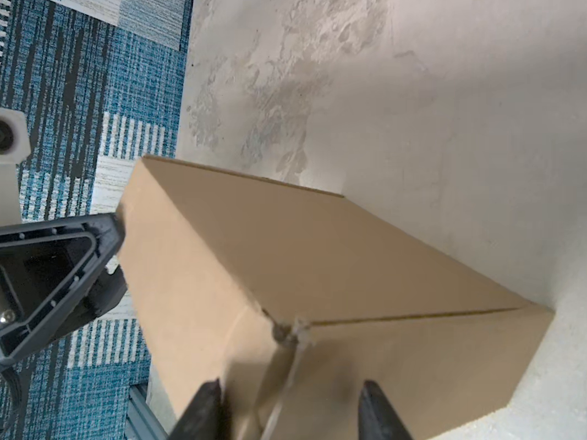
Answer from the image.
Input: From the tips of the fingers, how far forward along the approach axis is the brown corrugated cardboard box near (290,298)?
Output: About 1.6 cm.
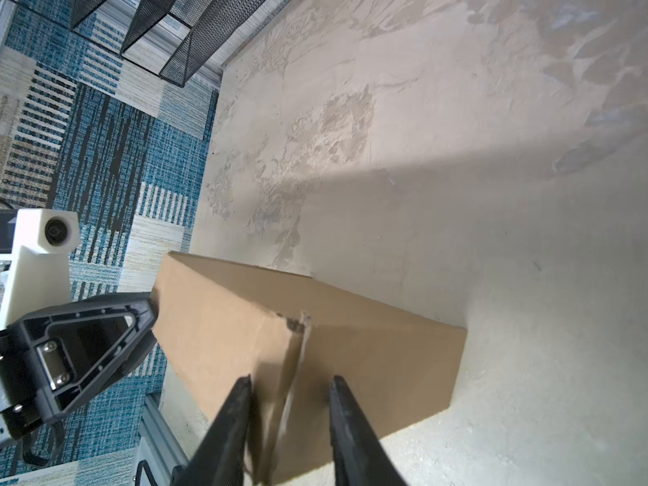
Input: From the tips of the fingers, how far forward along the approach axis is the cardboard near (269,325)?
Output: About 0.8 cm.
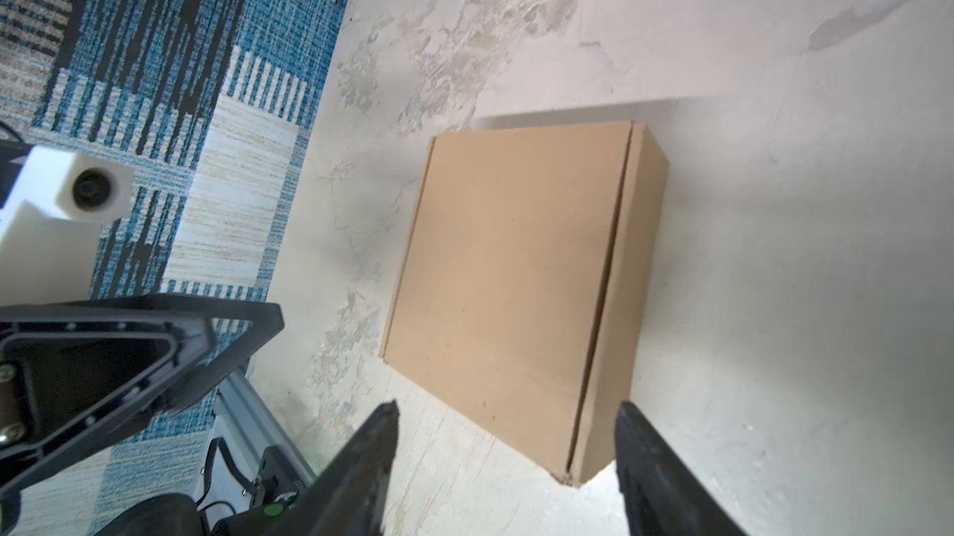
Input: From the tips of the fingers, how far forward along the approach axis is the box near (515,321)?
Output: About 8.0 cm.
